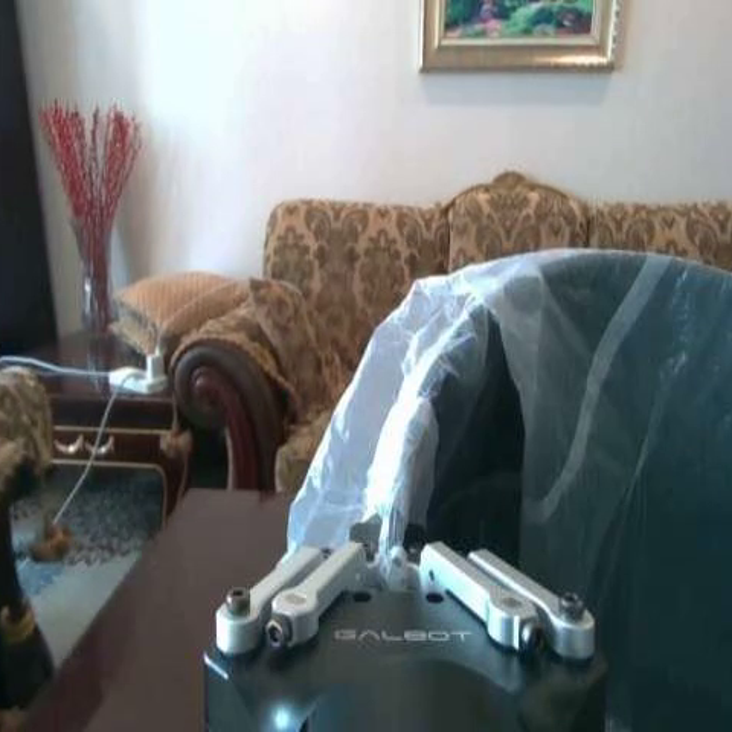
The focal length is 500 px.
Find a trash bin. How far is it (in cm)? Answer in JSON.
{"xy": [615, 420], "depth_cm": 24.1}
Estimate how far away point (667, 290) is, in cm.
23.6
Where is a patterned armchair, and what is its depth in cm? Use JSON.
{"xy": [349, 260], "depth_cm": 198.6}
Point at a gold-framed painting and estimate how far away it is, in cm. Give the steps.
Location: (468, 34)
Edge pixels: (423, 35), (616, 35)
Apparent span = 616 - 423 = 193 px
Real span ~ 79.7 cm
Distance = focal length * real span / apparent span = 500 * 79.7 / 193 = 206.5 cm
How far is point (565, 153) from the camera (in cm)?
214.5
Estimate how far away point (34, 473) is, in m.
1.10
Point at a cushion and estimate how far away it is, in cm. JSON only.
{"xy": [166, 305], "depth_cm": 187.5}
